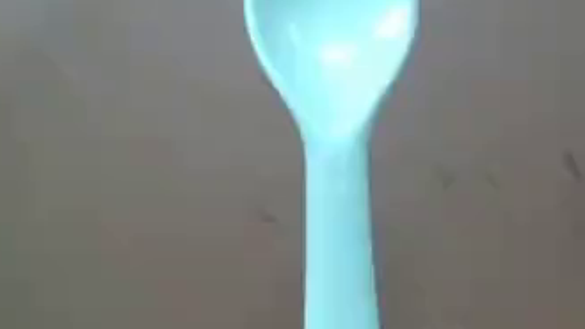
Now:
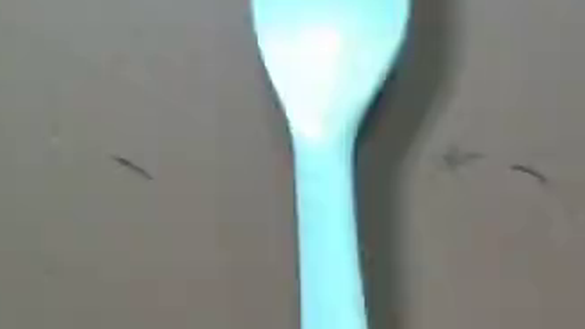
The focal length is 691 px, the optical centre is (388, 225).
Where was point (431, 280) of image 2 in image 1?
[434, 237]
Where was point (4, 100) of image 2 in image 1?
[170, 175]
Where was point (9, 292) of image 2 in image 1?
[179, 297]
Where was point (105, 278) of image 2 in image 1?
[240, 275]
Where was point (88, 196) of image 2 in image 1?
[225, 225]
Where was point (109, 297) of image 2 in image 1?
[243, 287]
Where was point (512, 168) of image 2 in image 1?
[468, 163]
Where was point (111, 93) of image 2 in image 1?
[234, 160]
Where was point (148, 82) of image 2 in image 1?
[256, 150]
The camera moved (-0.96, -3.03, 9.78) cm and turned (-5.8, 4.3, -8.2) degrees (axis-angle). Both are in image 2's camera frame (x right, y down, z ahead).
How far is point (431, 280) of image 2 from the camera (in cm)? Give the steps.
Same point in image 1: (434, 237)
Lens distortion: small
Corrected for the turn = (434, 237) rotated by (5.8, -4.3, 8.2) degrees = (385, 170)
Parallax in y = 170 - 280 = -110 px
Pixels from centre = 170 - 225 = -55 px
Depth = (focal length * move down - pixels from centre * move ahead) / parallax = (691 * (-3.03) - (-55) * 9.78) / (-110) = (-2093.73 - (-537.9)) / (-110) = -1555.83 / (-110) = 14.1 cm
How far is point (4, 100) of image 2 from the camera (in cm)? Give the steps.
Same point in image 1: (170, 175)
Lens distortion: small
Corrected for the turn = (170, 175) rotated by (5.8, -4.3, 8.2) degrees = (123, 66)
Parallax in x = 123 - 4 = 119 px
Pixels from centre = 123 - 388 = -265 px
Depth = (focal length * move right - pixels from centre * move ahead) / parallax = (691 * (-0.96) - (-265) * 9.78) / 119 = (-663.36 - (-2591.7)) / 119 = 1928.34 / 119 = 16.2 cm
